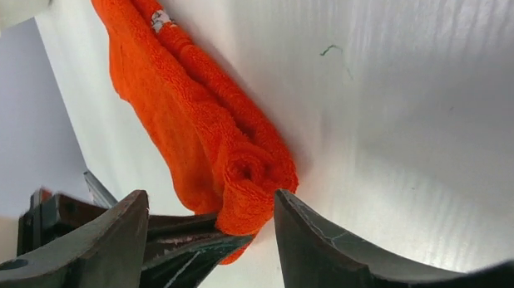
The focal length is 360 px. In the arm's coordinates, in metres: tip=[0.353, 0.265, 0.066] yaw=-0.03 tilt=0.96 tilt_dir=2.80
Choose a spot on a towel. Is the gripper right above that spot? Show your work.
Towel: pixel (214, 135)
Spot straight below the gripper: (307, 147)
Gap right in the picture: about -0.042 m
Gap up in the picture: about -0.005 m, after correcting for the viewing angle (in raw pixels, the point is above the landing spot)
Picture right, in the arm's axes = (cos(yaw), sin(yaw)) = (cos(-0.03), sin(-0.03)) = (1.000, -0.030)
Picture up, in the arm's axes = (-sin(yaw), cos(yaw)) = (0.030, 1.000)
Move = gap right * picture right + gap up * picture up = -0.042 * (1.000, -0.030) + (-0.005) * (0.030, 1.000) = (-0.042, -0.004) m
Goal = tip + move = (0.353, 0.265) + (-0.042, -0.004) = (0.311, 0.261) m
Length of the move = sqrt((-0.042)^2 + (-0.004)^2) = 0.042 m
Lined up (within 0.02 m)? 0.042 >= 0.02, so no
